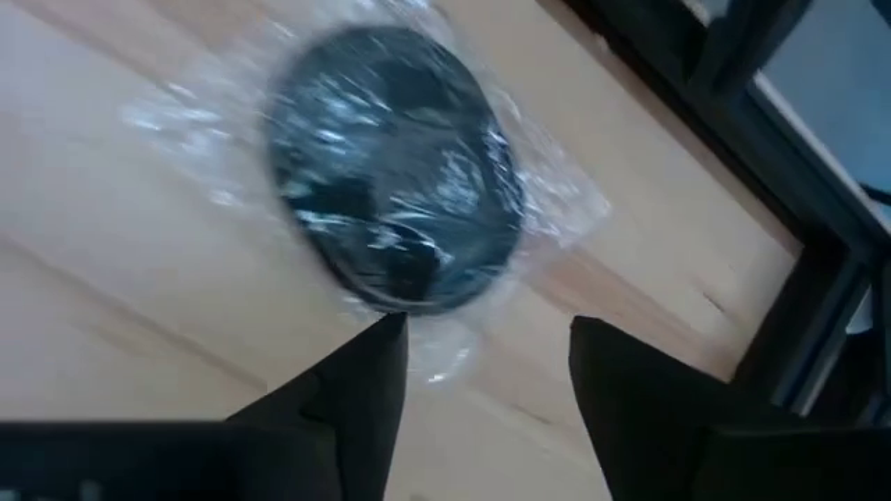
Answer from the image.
(1) Check the wrist cam and decide if the hand goes up or down to aim at the plastic-wrapped black disc.
Solution: up
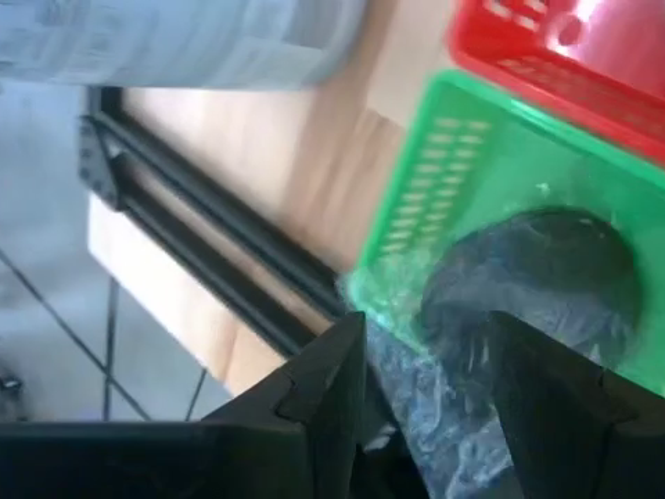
(2) Check the wrist cam and decide if the hand goes up or down to aim at the red tray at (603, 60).
Solution: up
